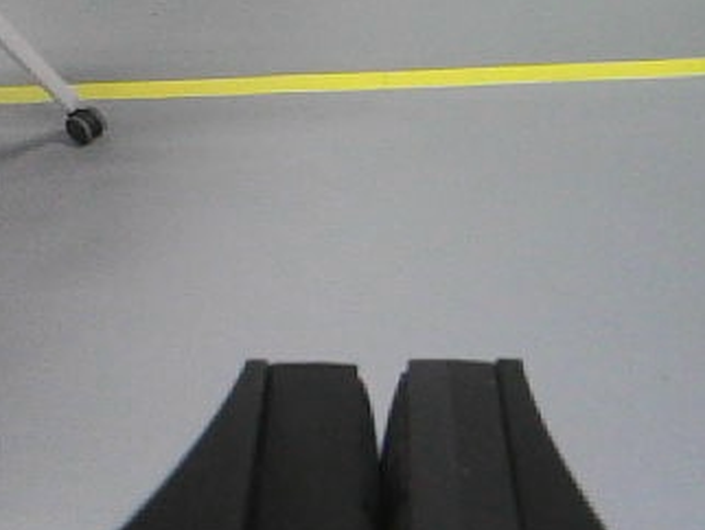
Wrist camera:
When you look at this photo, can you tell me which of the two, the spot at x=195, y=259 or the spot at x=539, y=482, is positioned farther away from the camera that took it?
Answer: The spot at x=195, y=259.
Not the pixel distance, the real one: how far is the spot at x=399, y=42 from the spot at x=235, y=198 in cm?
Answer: Approximately 50 cm.
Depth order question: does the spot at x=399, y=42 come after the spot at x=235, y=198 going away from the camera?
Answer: Yes.
